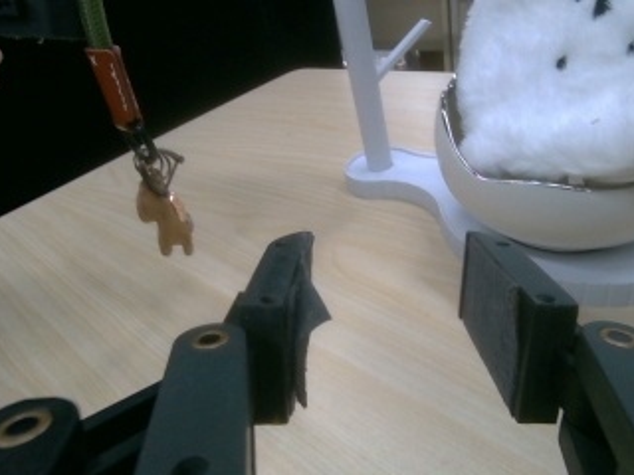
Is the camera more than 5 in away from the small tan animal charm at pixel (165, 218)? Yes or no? yes
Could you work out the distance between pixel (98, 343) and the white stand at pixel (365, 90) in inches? 9.5 in
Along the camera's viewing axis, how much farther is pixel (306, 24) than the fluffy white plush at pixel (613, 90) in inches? 46.1 in
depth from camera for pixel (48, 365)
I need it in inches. 10.5 in
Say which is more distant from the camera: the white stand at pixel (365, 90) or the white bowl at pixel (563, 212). the white stand
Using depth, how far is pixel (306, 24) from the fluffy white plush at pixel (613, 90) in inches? 52.1 in
